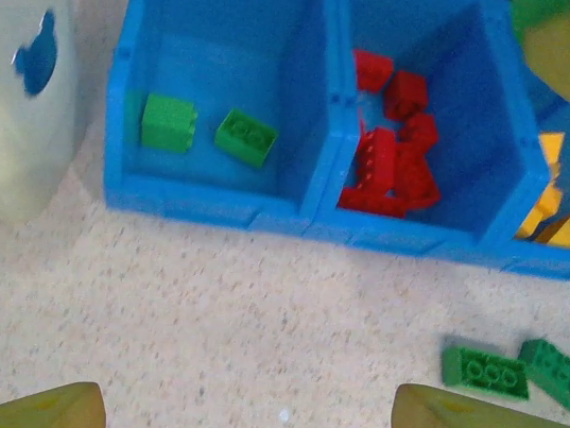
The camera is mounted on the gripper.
side-to-side offset of the studs-up brick @ <374, 68> from fingertips
Reply in plain English. Approximately 0.128m right.
Gripper needs to go left or right to reach the green brick @ <468, 369>? Reply in plain English. The green brick @ <468, 369>? right.
How far is it, along the gripper's heading, from the fingertips to the green brick @ <468, 369>? Reply in plain English. 0.186m or so.
